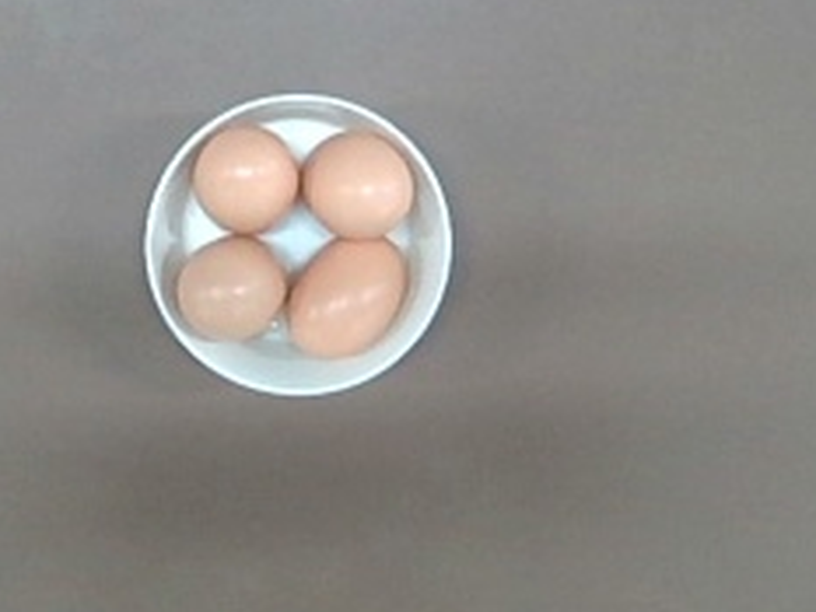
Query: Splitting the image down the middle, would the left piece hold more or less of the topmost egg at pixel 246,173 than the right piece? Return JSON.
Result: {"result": "more"}
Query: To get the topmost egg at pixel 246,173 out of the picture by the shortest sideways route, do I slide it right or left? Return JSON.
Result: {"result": "left"}
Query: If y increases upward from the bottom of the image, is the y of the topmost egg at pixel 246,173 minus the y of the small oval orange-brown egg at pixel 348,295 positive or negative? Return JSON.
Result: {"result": "positive"}
